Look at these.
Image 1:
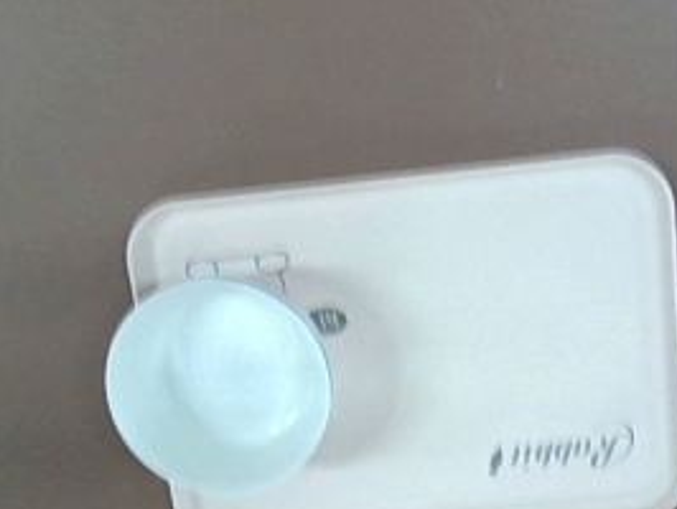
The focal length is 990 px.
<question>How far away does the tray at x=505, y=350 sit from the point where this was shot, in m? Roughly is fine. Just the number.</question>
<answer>0.57</answer>
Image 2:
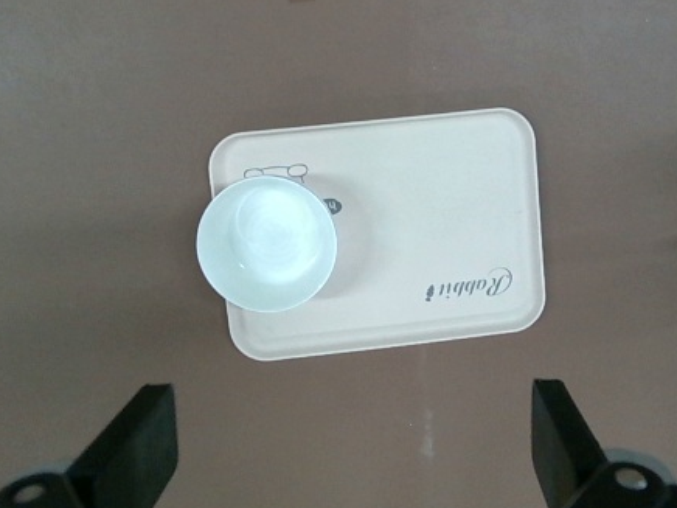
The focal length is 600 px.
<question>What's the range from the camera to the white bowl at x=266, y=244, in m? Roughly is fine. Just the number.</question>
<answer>0.56</answer>
